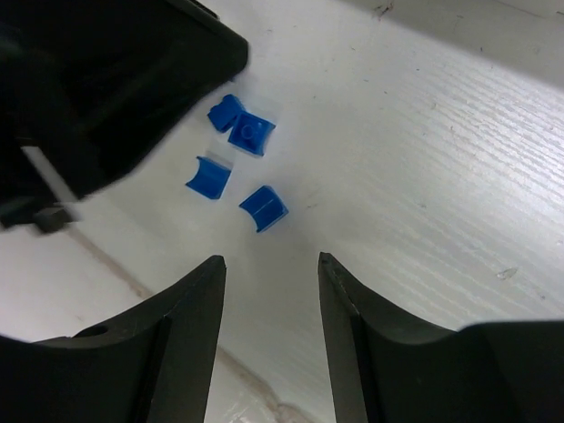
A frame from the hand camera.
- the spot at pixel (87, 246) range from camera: 202 mm
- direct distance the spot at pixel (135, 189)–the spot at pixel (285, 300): 98 mm
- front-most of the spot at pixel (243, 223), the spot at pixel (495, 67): the spot at pixel (495, 67)
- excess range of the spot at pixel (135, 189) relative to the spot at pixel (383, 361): 136 mm
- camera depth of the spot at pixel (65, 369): 46 mm
